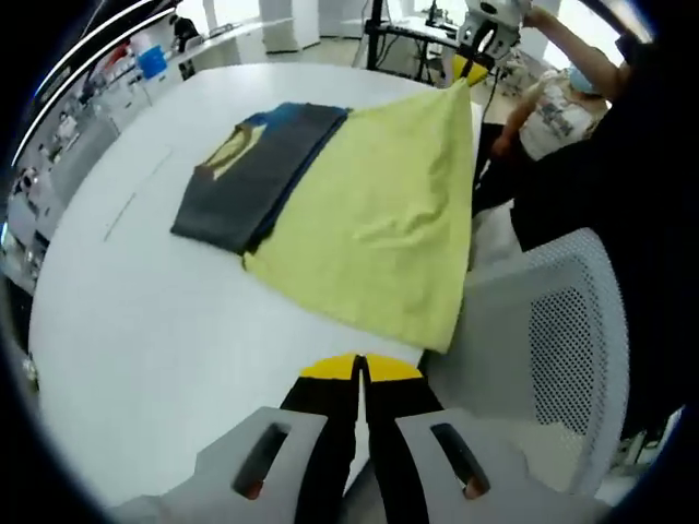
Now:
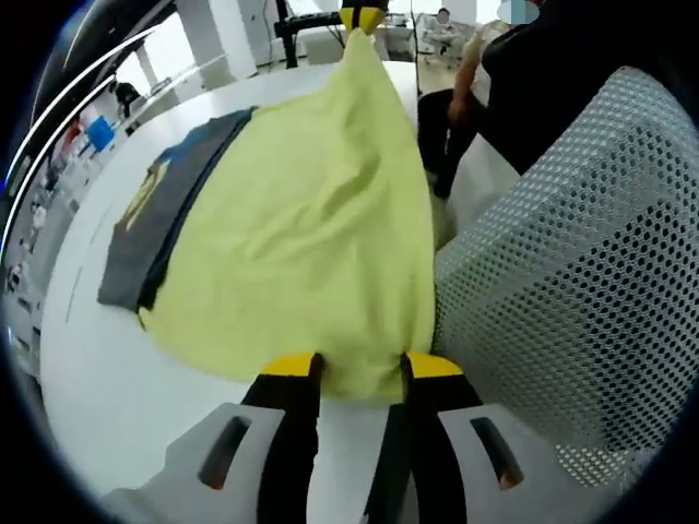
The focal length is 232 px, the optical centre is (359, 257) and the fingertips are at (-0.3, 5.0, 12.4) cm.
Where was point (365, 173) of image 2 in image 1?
[437, 211]
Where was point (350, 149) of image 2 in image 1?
[431, 190]
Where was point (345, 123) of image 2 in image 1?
[431, 170]
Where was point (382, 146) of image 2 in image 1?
[451, 196]
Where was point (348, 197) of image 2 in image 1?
[424, 222]
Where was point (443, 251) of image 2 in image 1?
[471, 275]
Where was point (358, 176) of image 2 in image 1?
[434, 213]
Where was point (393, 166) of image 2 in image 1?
[455, 215]
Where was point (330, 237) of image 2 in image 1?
[409, 245]
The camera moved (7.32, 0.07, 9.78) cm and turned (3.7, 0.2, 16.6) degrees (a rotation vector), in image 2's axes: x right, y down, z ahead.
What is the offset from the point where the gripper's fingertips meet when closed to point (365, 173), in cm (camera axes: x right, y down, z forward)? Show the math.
Same point in image 1: (437, 211)
Lens distortion: too large to triangulate
Depth by eye ≈ 18.1 cm
Right of the camera ≈ 0.5 cm
Down from the camera ≈ -6.9 cm
From the fingertips = (right, down, depth) - fingertips = (0.5, -6.9, 18.1) - (-0.3, 5.0, 12.4) = (0.8, -11.9, 5.7) cm
Would closing now pinch that exact spot? no
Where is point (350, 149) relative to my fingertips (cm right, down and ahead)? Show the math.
Same point in image 1: (431, 190)
Lens distortion: too large to triangulate
Depth by eye ≈ 18.8 cm
Right of the camera ≈ -0.8 cm
Down from the camera ≈ -9.5 cm
From the fingertips = (right, down, depth) - fingertips = (-0.8, -9.5, 18.8) - (-0.3, 5.0, 12.4) = (-0.5, -14.5, 6.4) cm
Would closing now pinch that exact spot? no
